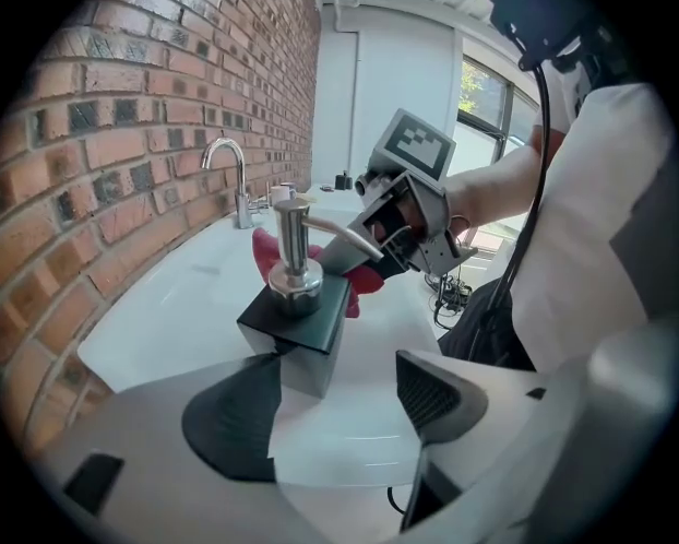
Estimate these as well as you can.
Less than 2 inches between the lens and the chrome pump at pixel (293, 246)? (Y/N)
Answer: N
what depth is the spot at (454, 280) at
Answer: Its depth is about 60.4 inches.
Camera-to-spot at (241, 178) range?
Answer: Estimated at 15.8 inches.
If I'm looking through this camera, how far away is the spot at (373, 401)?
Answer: I'd say 6.2 inches.
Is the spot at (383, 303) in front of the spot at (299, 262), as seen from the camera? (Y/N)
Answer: N
